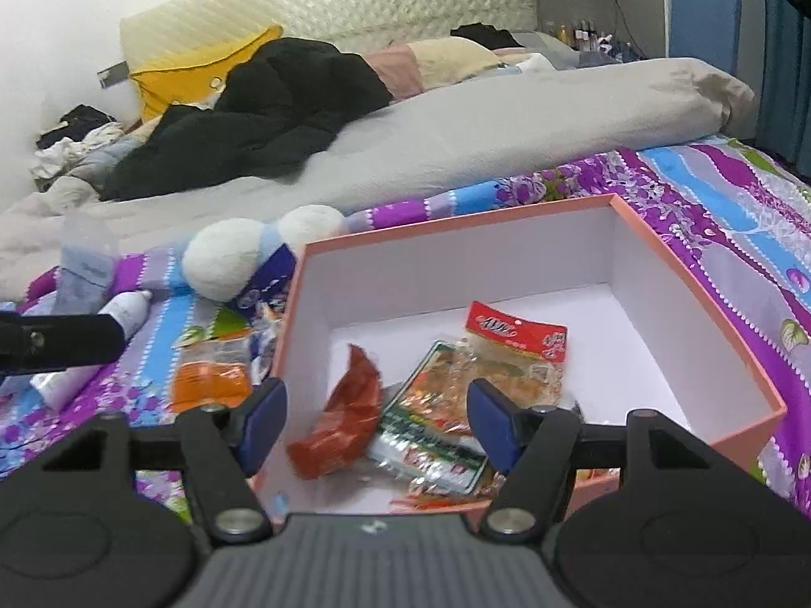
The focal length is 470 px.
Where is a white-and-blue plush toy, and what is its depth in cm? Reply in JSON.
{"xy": [225, 253], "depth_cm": 54.9}
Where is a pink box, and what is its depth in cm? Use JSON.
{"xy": [582, 264], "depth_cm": 48.7}
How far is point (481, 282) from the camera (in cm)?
50.2
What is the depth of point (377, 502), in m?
0.34
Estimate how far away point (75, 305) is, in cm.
53.7
